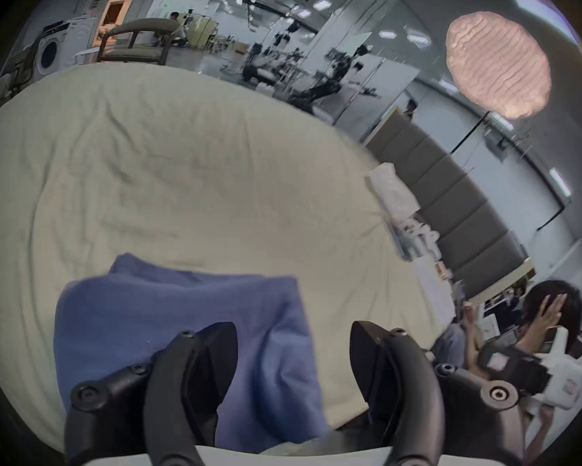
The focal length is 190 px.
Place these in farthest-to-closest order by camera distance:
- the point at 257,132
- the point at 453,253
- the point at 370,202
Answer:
the point at 453,253
the point at 370,202
the point at 257,132

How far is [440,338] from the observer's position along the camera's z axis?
34.4 centimetres

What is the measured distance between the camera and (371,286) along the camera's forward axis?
32.4 cm

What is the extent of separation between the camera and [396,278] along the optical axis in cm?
38.8

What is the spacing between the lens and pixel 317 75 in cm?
281.5

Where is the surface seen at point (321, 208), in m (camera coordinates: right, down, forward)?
(0.061, -0.048, 0.385)

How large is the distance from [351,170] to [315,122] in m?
0.426

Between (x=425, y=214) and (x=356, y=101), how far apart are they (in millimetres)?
3016

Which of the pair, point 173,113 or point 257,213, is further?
point 173,113

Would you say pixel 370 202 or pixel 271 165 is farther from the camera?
pixel 370 202

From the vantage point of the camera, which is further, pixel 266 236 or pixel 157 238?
pixel 266 236

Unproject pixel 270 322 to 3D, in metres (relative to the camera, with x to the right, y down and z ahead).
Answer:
(-0.022, 0.093, 0.188)

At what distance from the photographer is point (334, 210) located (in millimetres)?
409

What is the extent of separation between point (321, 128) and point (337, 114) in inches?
119.92

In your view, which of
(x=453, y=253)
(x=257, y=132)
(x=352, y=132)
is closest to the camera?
(x=257, y=132)

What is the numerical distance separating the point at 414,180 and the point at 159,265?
43.42 inches

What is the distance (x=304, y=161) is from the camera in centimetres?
48.3

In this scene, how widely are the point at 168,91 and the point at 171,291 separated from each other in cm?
55.7

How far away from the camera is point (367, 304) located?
28.9cm

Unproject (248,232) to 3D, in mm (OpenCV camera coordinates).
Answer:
(-55, -1, 252)

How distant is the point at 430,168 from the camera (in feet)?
2.600

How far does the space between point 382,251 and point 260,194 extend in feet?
1.008

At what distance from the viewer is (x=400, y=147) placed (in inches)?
37.55
